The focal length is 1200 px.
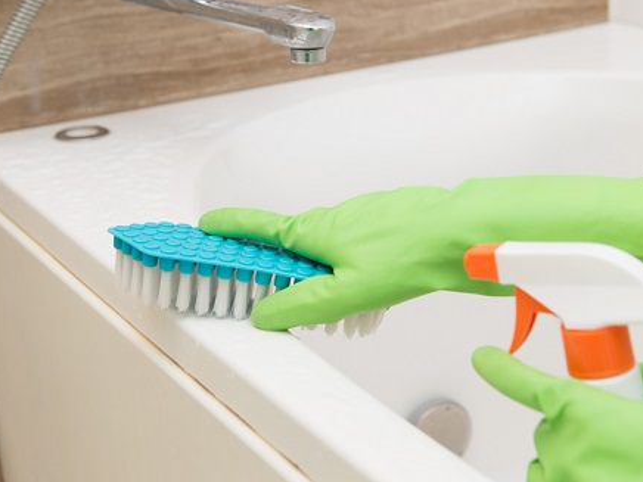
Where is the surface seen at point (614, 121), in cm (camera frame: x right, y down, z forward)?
(30, -12, 120)

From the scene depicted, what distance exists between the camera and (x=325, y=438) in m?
0.58

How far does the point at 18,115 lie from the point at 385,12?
0.40 metres

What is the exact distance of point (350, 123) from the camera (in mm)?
1158

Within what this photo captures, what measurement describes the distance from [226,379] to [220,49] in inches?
22.9

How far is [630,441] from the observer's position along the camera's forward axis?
496 mm

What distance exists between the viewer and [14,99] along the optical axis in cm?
109

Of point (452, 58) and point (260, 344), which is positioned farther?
point (452, 58)

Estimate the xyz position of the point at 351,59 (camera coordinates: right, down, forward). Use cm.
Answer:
(3, -19, 125)

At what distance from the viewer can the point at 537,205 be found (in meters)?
0.65

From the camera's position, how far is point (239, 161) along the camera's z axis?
1056mm

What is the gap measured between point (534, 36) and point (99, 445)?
746 mm

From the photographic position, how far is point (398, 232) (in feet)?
2.19

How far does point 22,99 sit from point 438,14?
46cm

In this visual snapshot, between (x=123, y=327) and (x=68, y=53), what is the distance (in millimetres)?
410

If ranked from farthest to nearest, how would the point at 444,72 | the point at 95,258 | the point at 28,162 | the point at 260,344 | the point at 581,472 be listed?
the point at 444,72, the point at 28,162, the point at 95,258, the point at 260,344, the point at 581,472

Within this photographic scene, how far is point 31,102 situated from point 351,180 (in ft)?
0.99

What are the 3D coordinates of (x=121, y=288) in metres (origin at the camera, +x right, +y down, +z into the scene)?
(-0.13, 0.03, 0.76)

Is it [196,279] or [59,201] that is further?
[59,201]

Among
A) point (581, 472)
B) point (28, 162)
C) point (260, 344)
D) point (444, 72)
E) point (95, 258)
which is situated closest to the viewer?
point (581, 472)

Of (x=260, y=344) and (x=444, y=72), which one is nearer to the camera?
(x=260, y=344)

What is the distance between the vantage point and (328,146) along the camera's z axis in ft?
3.73

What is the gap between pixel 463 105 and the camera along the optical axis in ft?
3.93
